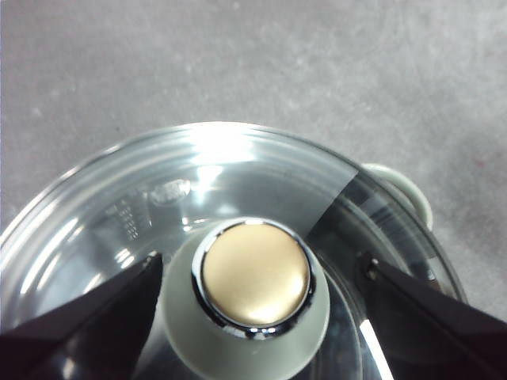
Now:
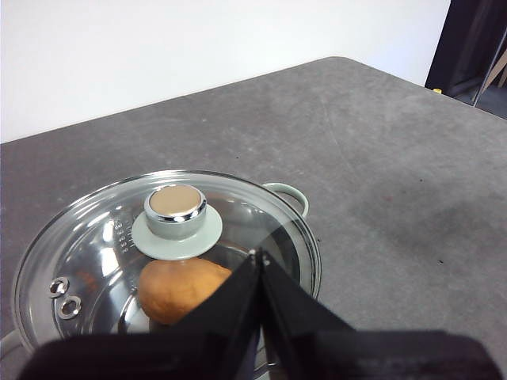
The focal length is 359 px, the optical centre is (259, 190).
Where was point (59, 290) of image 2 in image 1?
hidden
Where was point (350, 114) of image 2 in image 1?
[433, 23]
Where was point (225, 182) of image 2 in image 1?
[303, 154]
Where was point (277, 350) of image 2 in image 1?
on the gripper
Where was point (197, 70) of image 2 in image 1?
out of view
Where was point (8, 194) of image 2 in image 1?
out of view
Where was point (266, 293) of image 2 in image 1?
on the gripper
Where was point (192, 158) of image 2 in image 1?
[220, 67]
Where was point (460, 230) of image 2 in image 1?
out of view
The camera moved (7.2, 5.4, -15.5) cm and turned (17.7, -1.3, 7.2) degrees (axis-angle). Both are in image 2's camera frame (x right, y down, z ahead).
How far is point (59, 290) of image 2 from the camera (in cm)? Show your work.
Match in image 1: hidden, so can't triangulate
Estimated depth ≈ 29.4 cm
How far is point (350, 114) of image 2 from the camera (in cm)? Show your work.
Match in image 1: (433, 23)
Lens distortion: small
With the camera's turn undone = (433, 23) rotated by (-17.7, 1.3, -7.2) degrees = (412, 125)
Shift in x = 412 - 350 = 62 px
Pixels from centre = 412 - 259 = 153 px
Depth = (focal length · move right - pixels from centre · move ahead) / shift = (359 · 7.2 - 153 · (-15.5)) / 62 = (2584.8 - (-2371.5)) / 62 = 4956.3 / 62 = 79.9 cm
